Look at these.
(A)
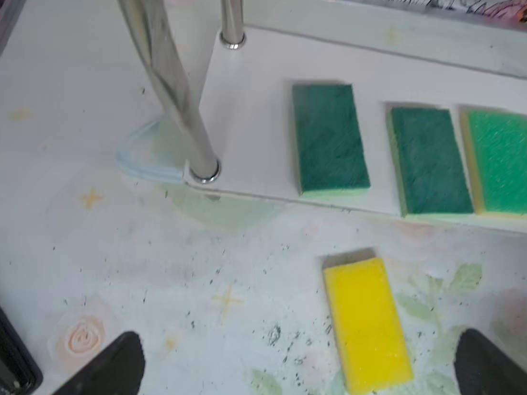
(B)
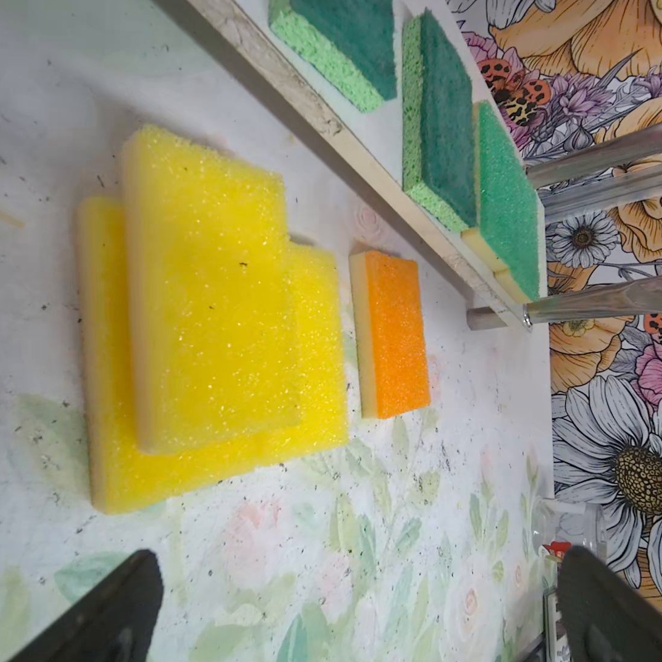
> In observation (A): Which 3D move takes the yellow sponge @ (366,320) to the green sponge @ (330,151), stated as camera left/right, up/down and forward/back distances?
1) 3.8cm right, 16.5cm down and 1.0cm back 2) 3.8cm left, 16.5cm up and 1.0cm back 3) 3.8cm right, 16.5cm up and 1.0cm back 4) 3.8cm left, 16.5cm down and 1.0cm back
2)
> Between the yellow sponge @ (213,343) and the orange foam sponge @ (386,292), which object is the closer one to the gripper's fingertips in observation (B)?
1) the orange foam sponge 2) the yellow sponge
2)
